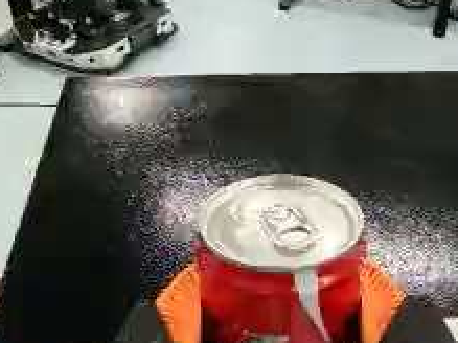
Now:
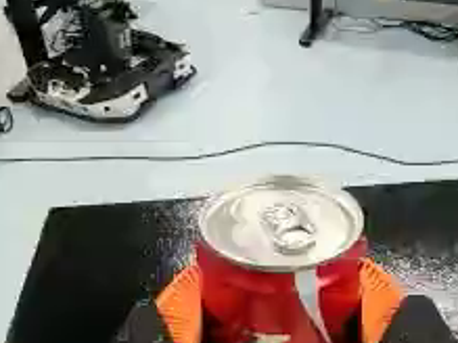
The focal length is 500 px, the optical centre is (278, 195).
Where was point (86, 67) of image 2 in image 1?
[72, 20]
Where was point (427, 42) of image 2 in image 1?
[400, 10]
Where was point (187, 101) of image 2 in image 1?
[169, 56]
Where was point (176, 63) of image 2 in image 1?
[159, 20]
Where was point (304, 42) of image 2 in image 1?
[283, 7]
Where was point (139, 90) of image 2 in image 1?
[122, 44]
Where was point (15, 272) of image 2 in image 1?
[8, 202]
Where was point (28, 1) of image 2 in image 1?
out of view
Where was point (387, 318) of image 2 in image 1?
on the gripper
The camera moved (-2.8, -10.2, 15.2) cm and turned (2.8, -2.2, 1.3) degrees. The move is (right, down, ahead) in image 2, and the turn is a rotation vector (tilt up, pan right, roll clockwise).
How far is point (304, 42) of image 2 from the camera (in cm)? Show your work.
In image 1: (283, 7)
Lens distortion: small
With the camera's turn undone = (283, 7) rotated by (-2.8, 2.2, -1.3) degrees = (298, 34)
Shift in y = 34 − 42 = -8 px, too small to triangulate
Depth by eye ≈ 268.5 cm
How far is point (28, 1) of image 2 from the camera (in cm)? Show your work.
In image 1: out of view, so can't triangulate
Depth by eye ≈ 200.3 cm
